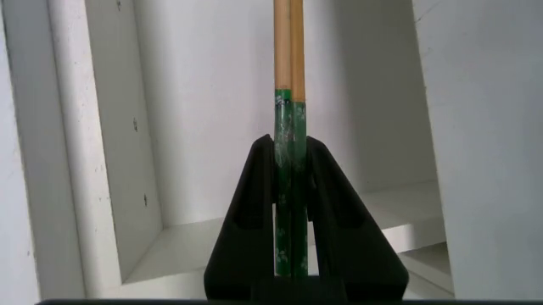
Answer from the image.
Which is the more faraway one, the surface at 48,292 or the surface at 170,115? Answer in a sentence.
The surface at 170,115, it's more distant.
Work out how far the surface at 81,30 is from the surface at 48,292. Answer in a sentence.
I get 14.1 cm.
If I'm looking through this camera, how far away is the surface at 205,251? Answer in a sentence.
It's 20.2 cm away.
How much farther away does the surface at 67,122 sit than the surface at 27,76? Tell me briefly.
2.2 cm behind.
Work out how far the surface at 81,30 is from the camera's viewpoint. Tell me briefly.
16.1 cm from the camera.
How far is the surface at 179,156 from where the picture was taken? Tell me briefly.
Around 28.8 cm.
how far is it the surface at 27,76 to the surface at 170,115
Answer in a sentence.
It comes to 15.7 cm.
